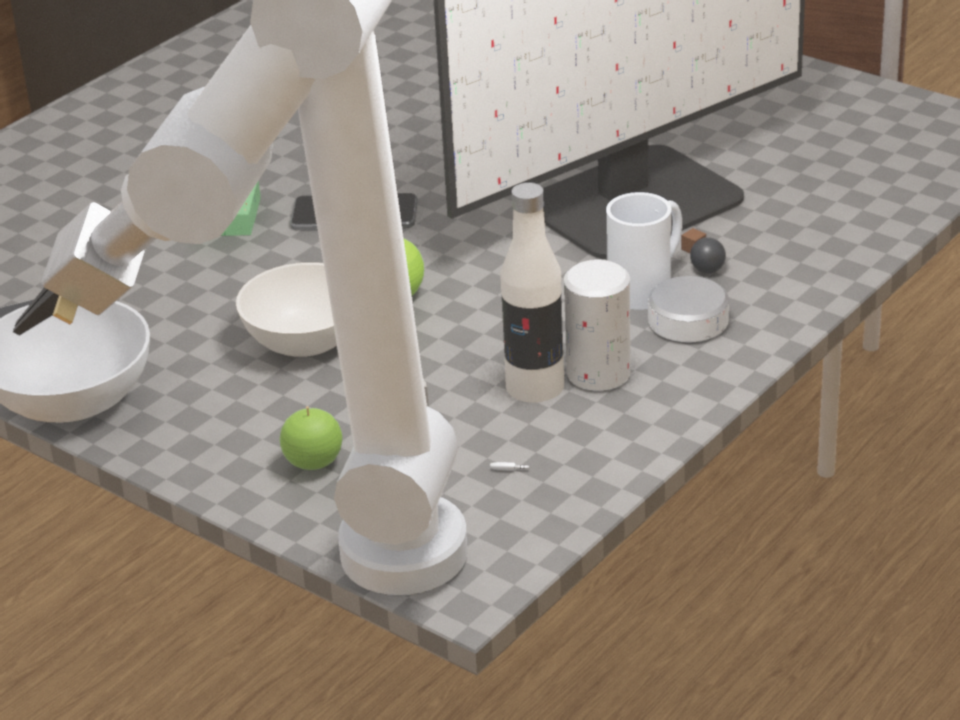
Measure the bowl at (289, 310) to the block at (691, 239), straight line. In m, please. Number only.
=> 0.45
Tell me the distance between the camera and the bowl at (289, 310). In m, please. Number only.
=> 2.34
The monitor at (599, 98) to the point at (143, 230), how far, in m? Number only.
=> 0.78
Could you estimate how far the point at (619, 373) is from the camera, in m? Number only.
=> 2.20
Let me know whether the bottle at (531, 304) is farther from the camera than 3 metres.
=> Nope.
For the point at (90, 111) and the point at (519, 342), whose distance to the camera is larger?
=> point at (90, 111)
